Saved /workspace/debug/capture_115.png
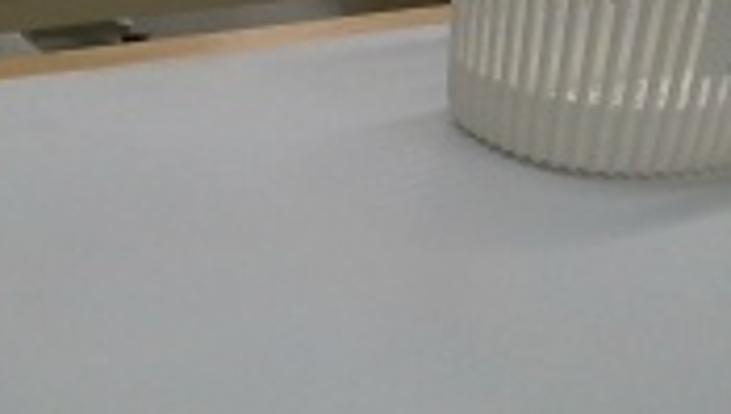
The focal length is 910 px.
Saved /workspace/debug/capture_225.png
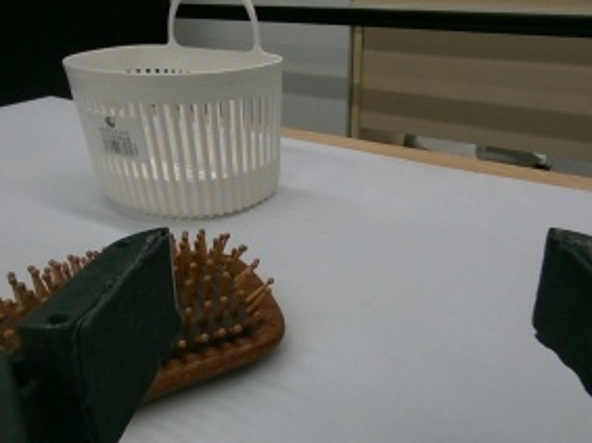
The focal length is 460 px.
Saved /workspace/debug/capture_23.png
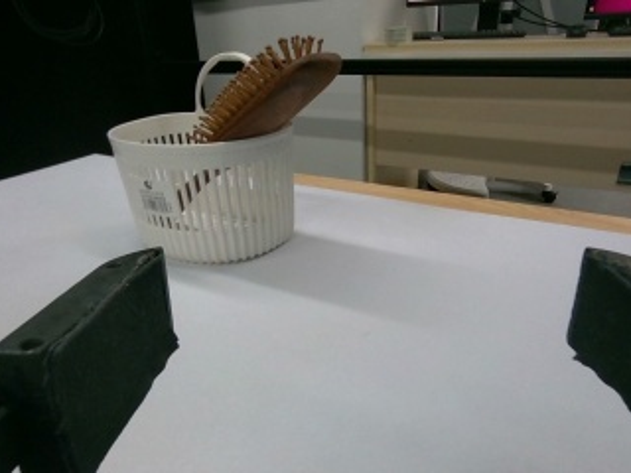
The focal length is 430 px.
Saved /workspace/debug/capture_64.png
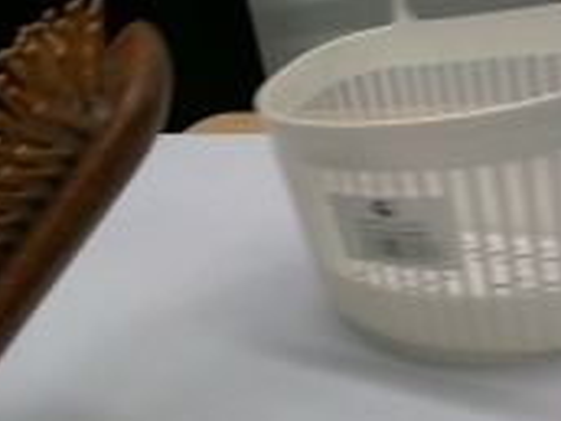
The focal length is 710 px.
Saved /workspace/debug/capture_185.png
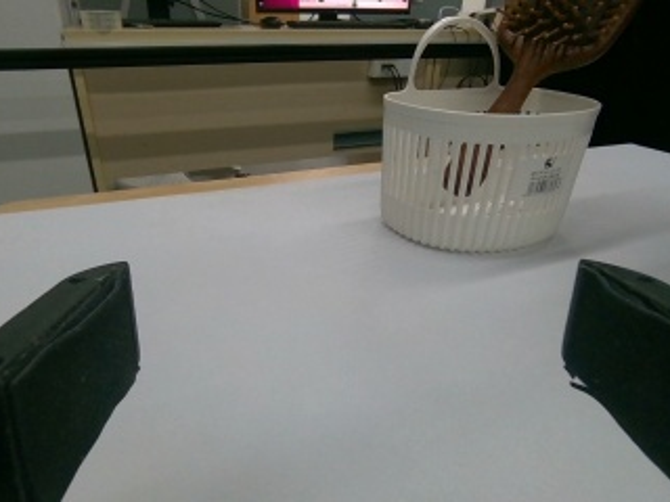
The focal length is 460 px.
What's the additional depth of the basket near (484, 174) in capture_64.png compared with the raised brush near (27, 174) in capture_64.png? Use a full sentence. How much farther the basket near (484, 174) in capture_64.png is than the raised brush near (27, 174) in capture_64.png from the camera: 6.0 cm.
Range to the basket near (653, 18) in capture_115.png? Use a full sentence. The range from the camera to the basket near (653, 18) in capture_115.png is 33.3 cm.
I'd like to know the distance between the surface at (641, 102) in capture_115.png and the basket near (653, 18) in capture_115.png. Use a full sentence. A string stretched from the surface at (641, 102) in capture_115.png to the basket near (653, 18) in capture_115.png would measure 3.2 cm.
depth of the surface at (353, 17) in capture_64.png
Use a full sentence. The camera depth at the surface at (353, 17) in capture_64.png is 165.0 cm.
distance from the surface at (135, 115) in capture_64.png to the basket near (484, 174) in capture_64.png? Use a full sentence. The vector from the surface at (135, 115) in capture_64.png to the basket near (484, 174) in capture_64.png has a length of 11.6 cm.
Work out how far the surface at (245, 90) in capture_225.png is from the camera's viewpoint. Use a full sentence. The image puts the surface at (245, 90) in capture_225.png at a depth of 29.1 cm.
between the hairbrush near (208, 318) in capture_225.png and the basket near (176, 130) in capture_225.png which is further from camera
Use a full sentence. Out of the hairbrush near (208, 318) in capture_225.png and the basket near (176, 130) in capture_225.png, the one further from the camera is the basket.
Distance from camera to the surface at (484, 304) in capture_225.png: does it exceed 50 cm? no
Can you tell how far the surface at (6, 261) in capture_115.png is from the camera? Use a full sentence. Along the camera's viewing axis, the surface at (6, 261) in capture_115.png is 28.9 cm out.
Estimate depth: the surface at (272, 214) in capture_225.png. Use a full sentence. The camera is separated from the surface at (272, 214) in capture_225.png by 33.0 cm.
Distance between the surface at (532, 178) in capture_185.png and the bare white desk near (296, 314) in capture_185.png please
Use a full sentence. Taking depth into account, the surface at (532, 178) in capture_185.png and the bare white desk near (296, 314) in capture_185.png are 18.5 cm apart.
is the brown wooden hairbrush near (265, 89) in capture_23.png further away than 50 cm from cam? no
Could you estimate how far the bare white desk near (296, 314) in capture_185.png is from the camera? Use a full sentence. The camera is separated from the bare white desk near (296, 314) in capture_185.png by 26.7 cm.
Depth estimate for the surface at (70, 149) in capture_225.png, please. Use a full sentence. The camera sees the surface at (70, 149) in capture_225.png at a depth of 46.8 cm.
